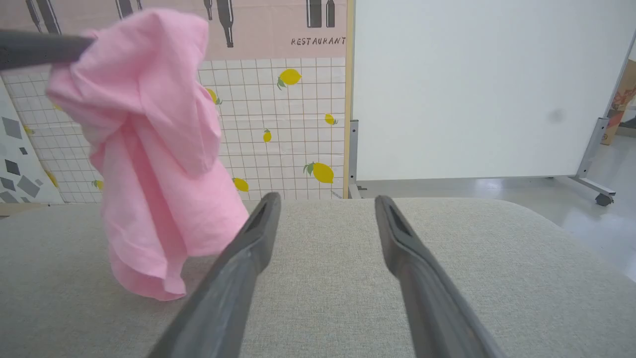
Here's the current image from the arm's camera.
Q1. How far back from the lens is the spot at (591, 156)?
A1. The depth is 1050 mm.

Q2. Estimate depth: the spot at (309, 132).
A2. I'd estimate 902 mm.

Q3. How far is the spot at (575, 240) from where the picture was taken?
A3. Its depth is about 352 mm.

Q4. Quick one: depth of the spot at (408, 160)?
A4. 1120 mm, roughly.

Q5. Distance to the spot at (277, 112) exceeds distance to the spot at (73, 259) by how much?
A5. 550 mm more distance.

